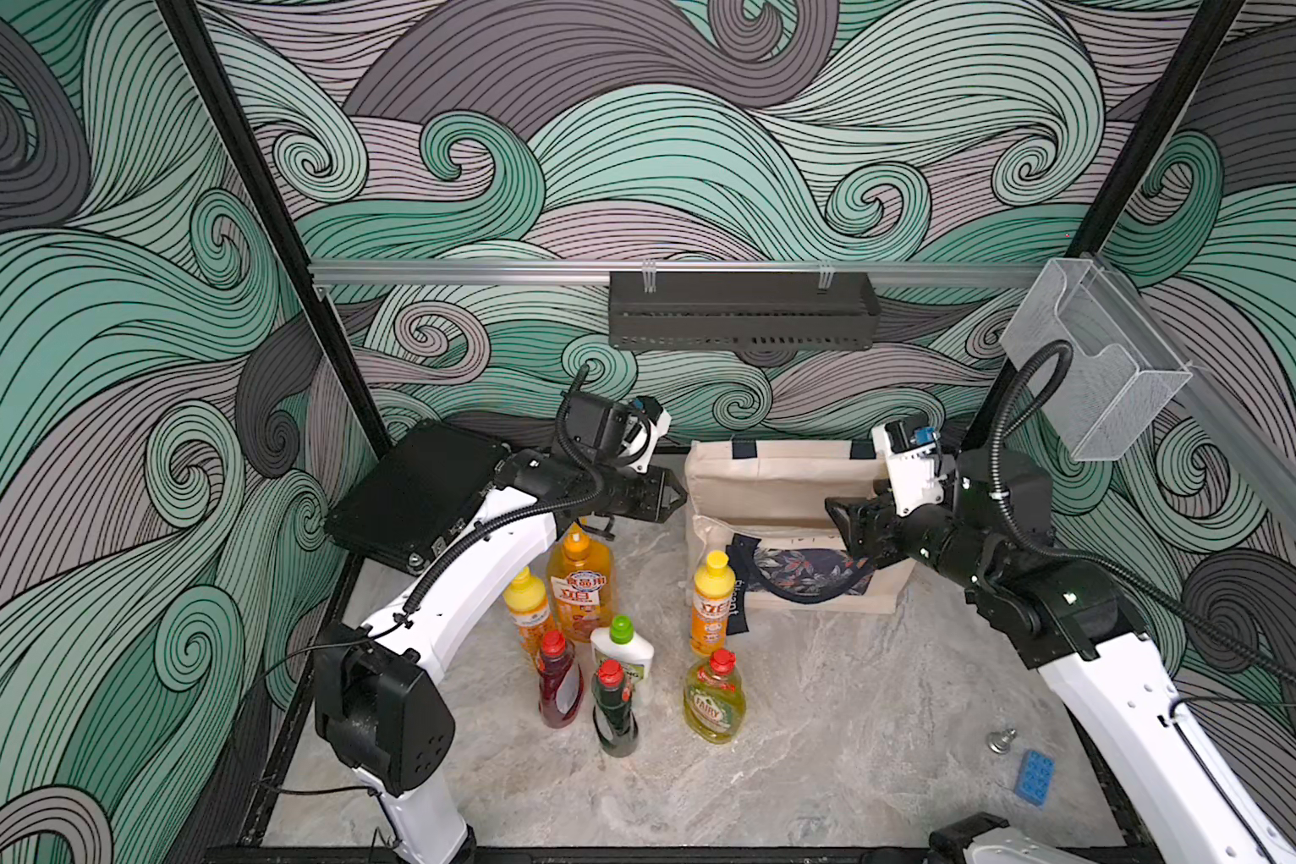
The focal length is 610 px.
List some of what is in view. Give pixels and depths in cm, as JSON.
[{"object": "dark green bottle red cap", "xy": [617, 729], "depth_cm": 77.3}, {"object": "blue toy brick", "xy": [1034, 782], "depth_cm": 81.6}, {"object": "red liquid bottle red cap", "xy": [561, 696], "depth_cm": 80.3}, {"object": "yellow-green bottle red cap", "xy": [716, 702], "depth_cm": 79.1}, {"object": "small metal bolt", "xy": [999, 742], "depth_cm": 84.8}, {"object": "white bottle green cap", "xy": [619, 641], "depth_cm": 78.3}]
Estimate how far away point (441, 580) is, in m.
0.501
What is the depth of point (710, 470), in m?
0.922
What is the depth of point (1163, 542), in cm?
81.4
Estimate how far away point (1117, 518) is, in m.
0.895
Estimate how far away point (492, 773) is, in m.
0.841
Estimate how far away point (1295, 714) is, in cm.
65.2
